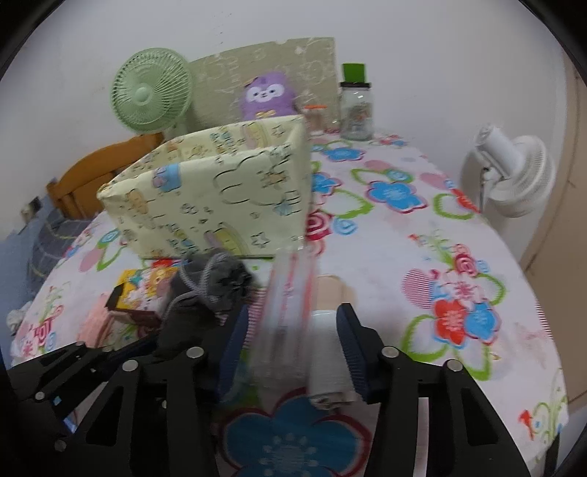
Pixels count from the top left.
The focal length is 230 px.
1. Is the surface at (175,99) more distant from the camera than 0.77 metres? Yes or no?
no
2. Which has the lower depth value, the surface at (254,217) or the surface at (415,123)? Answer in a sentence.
Out of the surface at (254,217) and the surface at (415,123), closest to the camera is the surface at (254,217).
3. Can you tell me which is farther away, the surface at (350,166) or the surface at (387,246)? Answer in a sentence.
Comparing the surface at (350,166) with the surface at (387,246), the object at greater depth is the surface at (350,166).
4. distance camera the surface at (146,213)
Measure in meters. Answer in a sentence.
The distance between the camera and the surface at (146,213) comes out to 0.17 metres.
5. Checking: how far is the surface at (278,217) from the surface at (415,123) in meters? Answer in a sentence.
From the surface at (278,217) to the surface at (415,123) it is 0.62 metres.
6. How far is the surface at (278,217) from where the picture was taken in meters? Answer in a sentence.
Along the camera's viewing axis, the surface at (278,217) is 0.17 metres out.
